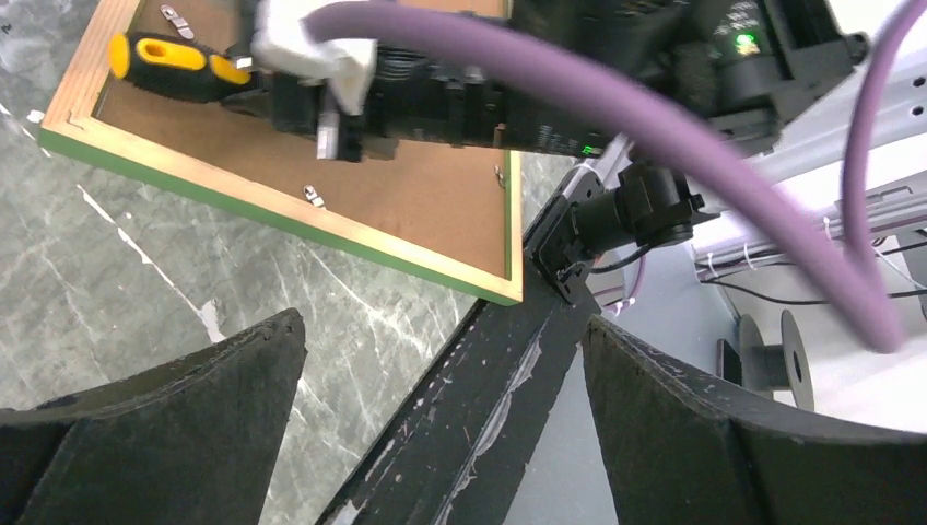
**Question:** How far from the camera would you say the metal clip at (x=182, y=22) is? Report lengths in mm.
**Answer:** 282 mm from the camera.

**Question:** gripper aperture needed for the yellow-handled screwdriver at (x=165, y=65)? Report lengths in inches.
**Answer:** Close to 1.2 in.

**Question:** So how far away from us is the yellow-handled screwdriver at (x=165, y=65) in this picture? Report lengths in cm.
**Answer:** 22.2 cm or so.

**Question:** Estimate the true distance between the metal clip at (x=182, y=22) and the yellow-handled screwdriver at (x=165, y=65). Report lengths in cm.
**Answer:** About 8.3 cm.

